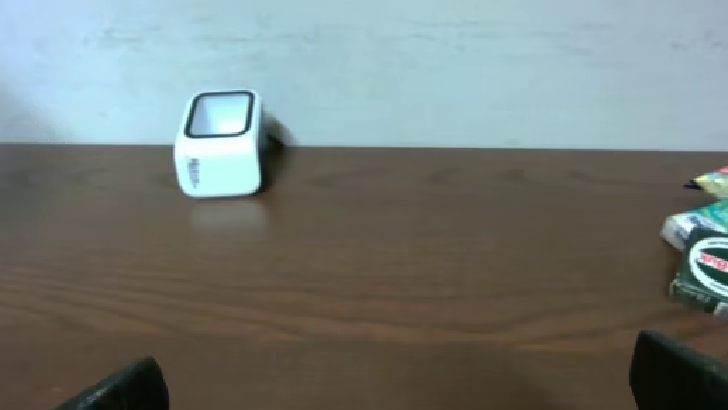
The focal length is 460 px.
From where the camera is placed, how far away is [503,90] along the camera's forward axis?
0.555m

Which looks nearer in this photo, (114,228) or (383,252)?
(383,252)

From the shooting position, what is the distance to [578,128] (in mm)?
574

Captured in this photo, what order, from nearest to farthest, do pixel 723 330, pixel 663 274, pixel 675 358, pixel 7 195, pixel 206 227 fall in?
1. pixel 675 358
2. pixel 723 330
3. pixel 663 274
4. pixel 206 227
5. pixel 7 195

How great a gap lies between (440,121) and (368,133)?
9.4cm

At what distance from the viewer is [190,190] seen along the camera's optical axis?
0.498 m

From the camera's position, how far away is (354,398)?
280 mm

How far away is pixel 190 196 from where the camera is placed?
52.0 cm

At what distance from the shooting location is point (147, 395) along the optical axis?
3.52 inches

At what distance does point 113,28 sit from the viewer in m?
0.568

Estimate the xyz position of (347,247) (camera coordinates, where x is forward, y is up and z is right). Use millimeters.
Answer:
(422, -39, -15)

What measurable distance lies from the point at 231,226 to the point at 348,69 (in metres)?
0.236

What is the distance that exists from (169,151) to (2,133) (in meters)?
0.254

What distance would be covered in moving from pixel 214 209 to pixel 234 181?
0.120 ft

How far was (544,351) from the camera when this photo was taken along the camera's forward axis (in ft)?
0.995

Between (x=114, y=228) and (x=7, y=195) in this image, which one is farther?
(x=7, y=195)

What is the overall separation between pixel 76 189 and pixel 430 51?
0.444 metres

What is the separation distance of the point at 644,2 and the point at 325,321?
0.482 meters

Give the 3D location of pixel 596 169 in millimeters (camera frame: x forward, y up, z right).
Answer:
(543, 43, 283)

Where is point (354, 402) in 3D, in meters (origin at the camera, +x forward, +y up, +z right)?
(0.277, -0.121, -0.006)

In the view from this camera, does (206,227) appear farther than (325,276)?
Yes

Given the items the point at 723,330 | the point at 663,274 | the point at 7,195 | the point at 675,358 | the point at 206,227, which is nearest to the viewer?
the point at 675,358

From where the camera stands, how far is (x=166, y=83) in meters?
0.595
